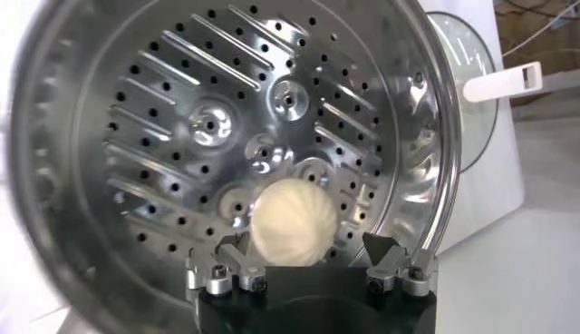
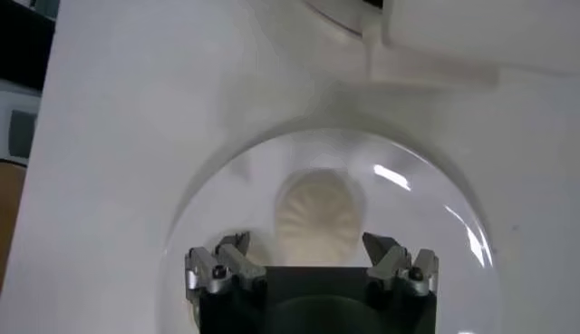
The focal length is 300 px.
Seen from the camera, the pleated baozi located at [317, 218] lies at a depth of twenty-six centimetres.
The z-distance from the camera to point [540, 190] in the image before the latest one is sixty-seven centimetres.
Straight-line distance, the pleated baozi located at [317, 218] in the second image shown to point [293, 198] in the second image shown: three centimetres.
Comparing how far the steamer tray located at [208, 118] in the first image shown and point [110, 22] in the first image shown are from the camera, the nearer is point [110, 22] in the first image shown.
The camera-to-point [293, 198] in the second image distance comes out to twenty-seven centimetres.
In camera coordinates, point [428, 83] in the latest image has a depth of thirty-one centimetres.
